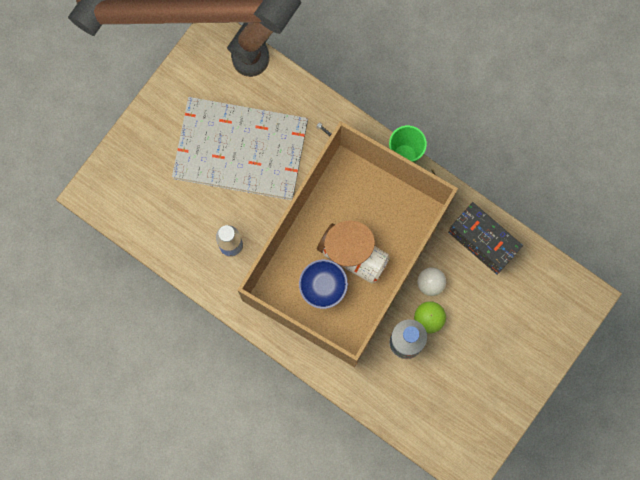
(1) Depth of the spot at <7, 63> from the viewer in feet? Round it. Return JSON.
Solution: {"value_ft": 12}
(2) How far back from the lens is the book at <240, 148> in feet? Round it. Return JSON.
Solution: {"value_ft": 9}
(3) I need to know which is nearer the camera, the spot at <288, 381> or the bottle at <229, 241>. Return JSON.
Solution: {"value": "bottle at <229, 241>"}
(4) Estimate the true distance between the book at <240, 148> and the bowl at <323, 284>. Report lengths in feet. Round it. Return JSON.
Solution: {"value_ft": 1}
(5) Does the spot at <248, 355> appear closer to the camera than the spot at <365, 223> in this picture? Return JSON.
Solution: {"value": false}
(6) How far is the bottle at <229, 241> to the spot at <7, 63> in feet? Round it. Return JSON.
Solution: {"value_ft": 4}
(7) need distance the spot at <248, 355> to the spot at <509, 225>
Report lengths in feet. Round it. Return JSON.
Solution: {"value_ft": 3}
